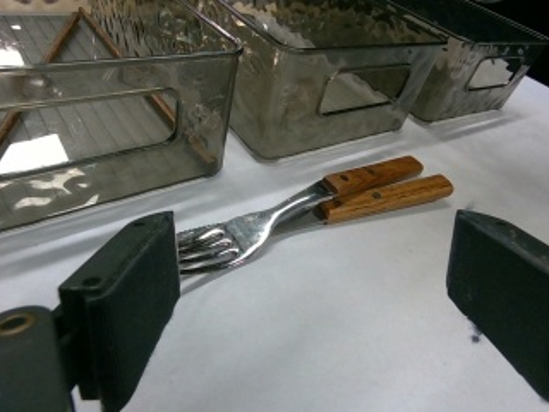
What's the range from the camera to the forks at 299,210? No need to be exact. Approximately 8 inches.
How far away from the viewer does point 357,42 sit? No need to be exact. Approximately 13 inches.
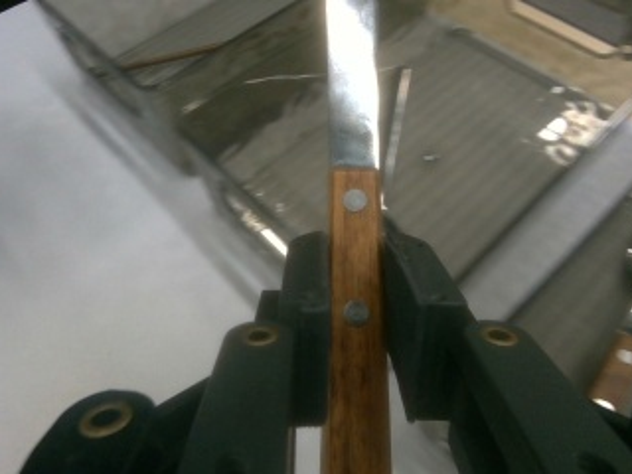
What's the range from the camera to the riveted wooden handle at 354,326? No need to be exact. Approximately 3 inches.
How far away from the viewer does point 461,113 sit? No need to be exact. Approximately 12 inches.
